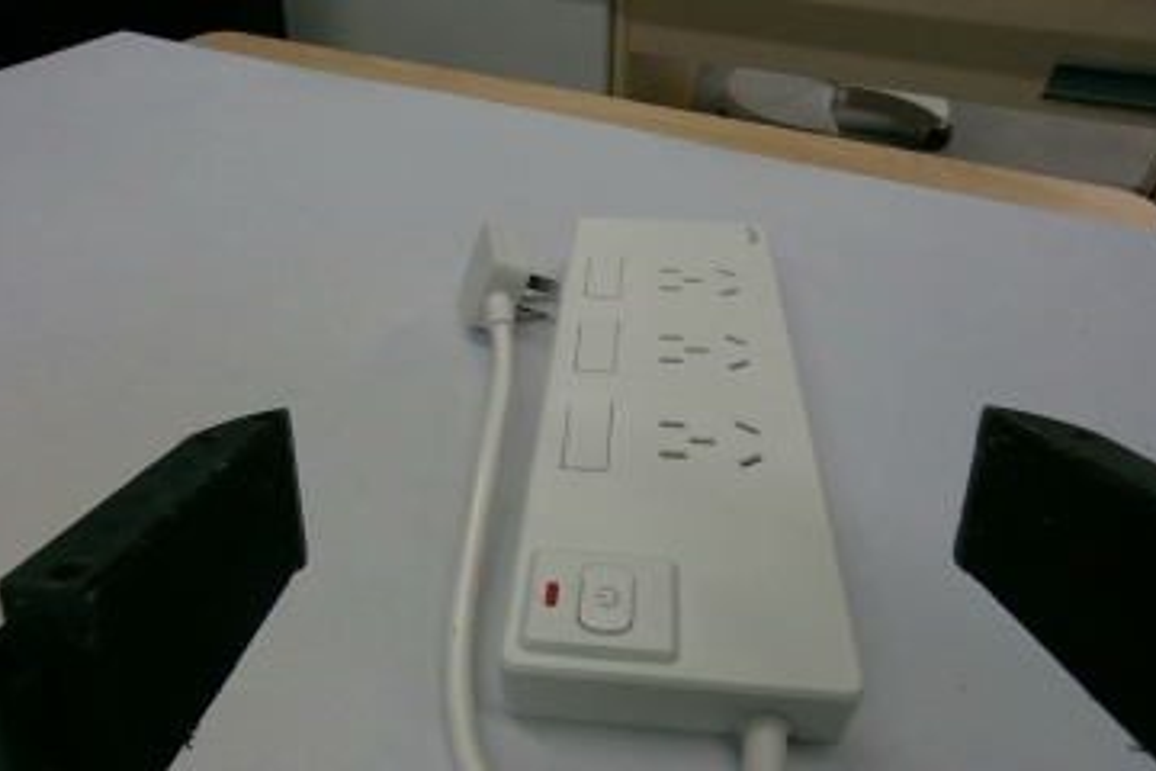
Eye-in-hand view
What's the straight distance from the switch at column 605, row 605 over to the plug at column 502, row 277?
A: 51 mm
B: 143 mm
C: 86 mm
B
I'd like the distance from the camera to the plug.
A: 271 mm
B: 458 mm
A
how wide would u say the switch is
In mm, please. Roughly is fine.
13 mm
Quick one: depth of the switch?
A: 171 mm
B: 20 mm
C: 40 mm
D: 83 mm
A
